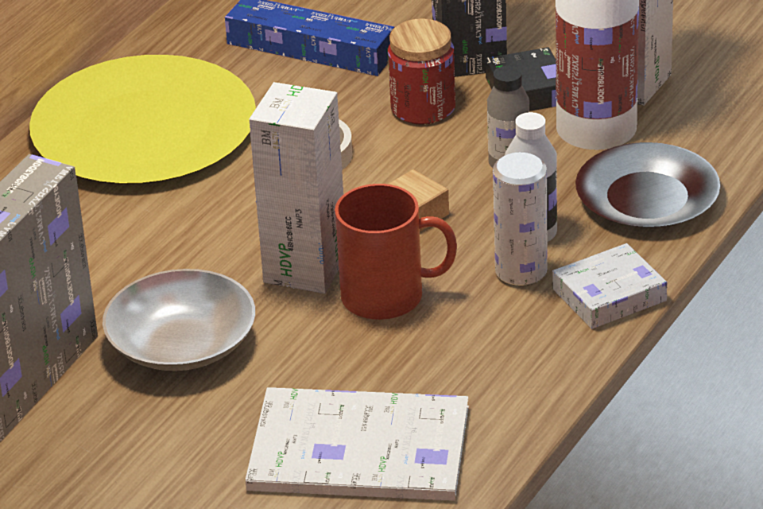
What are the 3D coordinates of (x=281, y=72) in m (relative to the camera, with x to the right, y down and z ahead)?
(-0.113, -0.207, 3.080)

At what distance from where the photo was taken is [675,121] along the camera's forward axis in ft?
9.742

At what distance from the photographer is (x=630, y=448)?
3.533 m

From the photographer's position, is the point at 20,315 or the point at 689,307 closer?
the point at 20,315

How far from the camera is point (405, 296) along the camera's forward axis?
270.7 cm

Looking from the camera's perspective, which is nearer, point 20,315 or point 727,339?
point 20,315

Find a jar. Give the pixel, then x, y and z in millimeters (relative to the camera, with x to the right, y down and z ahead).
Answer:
[421,71], at (44, -198, 2936)

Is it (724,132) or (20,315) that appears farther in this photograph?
(724,132)

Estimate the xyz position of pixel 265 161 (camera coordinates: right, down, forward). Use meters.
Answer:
(-0.114, -0.091, 2.672)

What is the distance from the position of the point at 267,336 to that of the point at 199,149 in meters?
0.332

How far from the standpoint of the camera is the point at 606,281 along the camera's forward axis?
2.707m

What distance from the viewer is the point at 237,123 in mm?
2978

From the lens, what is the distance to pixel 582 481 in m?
3.487

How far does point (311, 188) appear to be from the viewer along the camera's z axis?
267.3cm

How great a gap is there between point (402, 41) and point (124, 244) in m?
0.381

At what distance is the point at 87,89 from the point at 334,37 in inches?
11.21

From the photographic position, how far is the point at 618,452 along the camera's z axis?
3.529 metres

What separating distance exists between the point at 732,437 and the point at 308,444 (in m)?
1.128
